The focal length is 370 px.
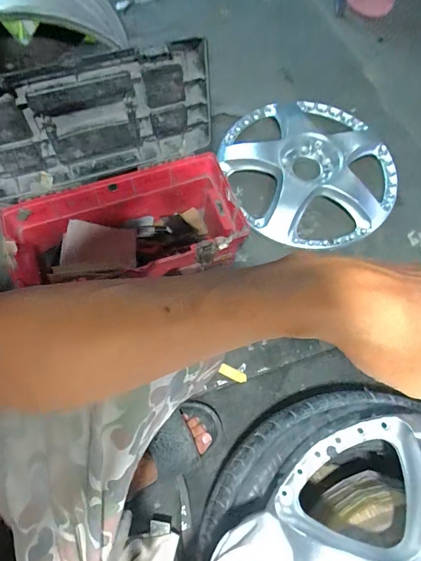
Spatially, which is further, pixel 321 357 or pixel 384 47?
pixel 384 47

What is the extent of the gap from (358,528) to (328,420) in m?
0.14

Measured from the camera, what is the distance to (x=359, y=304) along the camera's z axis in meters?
0.18

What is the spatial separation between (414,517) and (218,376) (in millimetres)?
384

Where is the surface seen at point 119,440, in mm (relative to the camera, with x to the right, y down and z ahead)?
(-70, 123, 283)

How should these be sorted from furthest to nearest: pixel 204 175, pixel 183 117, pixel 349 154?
pixel 349 154 > pixel 204 175 > pixel 183 117

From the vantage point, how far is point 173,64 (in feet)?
1.92

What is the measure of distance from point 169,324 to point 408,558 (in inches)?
16.16

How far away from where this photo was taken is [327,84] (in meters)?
1.51

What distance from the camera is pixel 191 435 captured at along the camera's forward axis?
645mm

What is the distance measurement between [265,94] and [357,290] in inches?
62.22

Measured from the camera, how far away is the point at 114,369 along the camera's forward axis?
222 millimetres

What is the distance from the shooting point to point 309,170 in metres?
0.94

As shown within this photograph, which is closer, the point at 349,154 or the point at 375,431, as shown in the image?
the point at 375,431

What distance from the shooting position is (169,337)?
205mm

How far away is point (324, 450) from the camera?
0.49 metres

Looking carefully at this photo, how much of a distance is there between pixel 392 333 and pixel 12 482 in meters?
0.30

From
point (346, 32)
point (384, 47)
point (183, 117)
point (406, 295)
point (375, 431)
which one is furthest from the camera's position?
point (346, 32)

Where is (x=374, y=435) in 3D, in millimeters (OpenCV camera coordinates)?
(218, 205, 484)

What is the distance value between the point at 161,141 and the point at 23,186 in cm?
27.7

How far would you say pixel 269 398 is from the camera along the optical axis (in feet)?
2.35

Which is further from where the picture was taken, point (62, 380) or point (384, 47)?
point (384, 47)

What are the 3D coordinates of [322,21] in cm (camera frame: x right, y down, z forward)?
(42.1, -97.6, 137.9)
